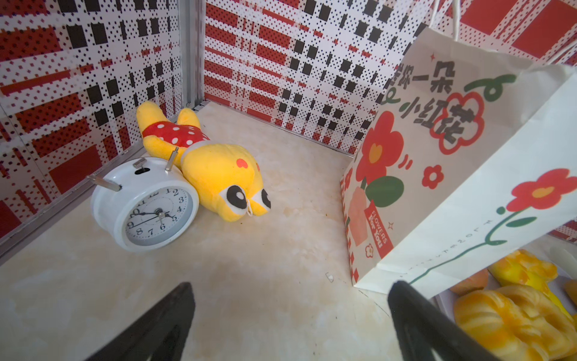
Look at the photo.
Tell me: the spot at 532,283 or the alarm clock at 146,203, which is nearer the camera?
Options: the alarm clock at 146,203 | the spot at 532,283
the alarm clock at 146,203
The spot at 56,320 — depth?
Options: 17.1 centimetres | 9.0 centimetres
17.1 centimetres
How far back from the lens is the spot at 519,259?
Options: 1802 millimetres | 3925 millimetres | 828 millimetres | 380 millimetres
380 millimetres
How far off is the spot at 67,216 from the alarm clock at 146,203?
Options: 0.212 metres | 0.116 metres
0.116 metres
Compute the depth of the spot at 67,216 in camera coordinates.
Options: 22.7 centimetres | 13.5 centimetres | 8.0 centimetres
22.7 centimetres
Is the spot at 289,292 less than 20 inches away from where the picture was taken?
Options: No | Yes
Yes
